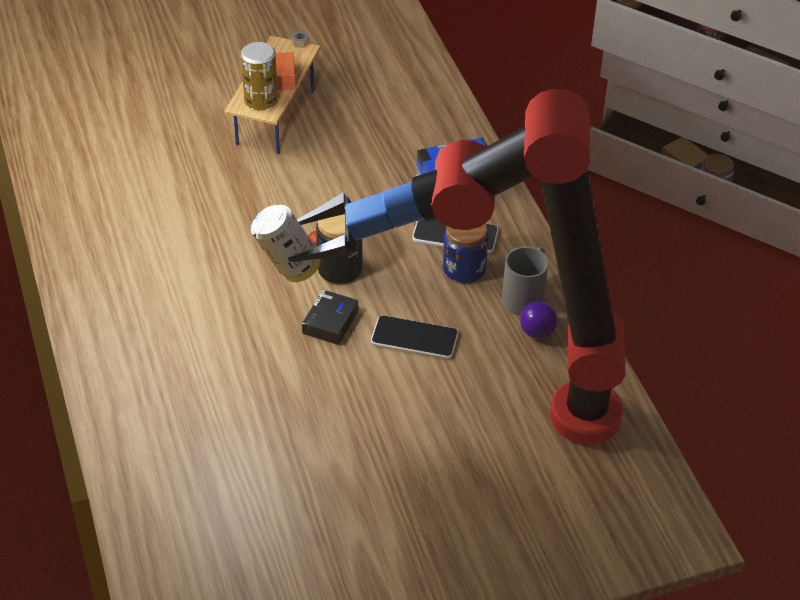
distance from camera to the jar at (284, 242), in m? Answer in JSON.
Answer:
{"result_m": 2.30}
So how far is the box at (330, 317) from the jar at (284, 242), in m? Answer in JSON.
Answer:
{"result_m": 0.42}
Give me the range from the camera to the block at (285, 71). In m, please. Answer in JSON.
Answer:
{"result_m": 3.01}
In three-dimensional space, how far apart are pixel (471, 212) and the block at (285, 71), in m? Answer in JSON.
Answer:
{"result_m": 0.89}
How far away from the viewer does the ball at (538, 320) sit, in m? Answer in JSON.
Answer:
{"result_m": 2.67}
How far is pixel (372, 415) from the ball at (538, 320), in m? Answer in JSON.
Answer:
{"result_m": 0.34}
At what distance from the camera does the box at (330, 317) appear, in m? Answer in JSON.
Answer:
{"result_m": 2.70}
What is the distance between the camera and pixel (68, 179), in m? Answer in JSON.
Answer:
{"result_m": 2.98}
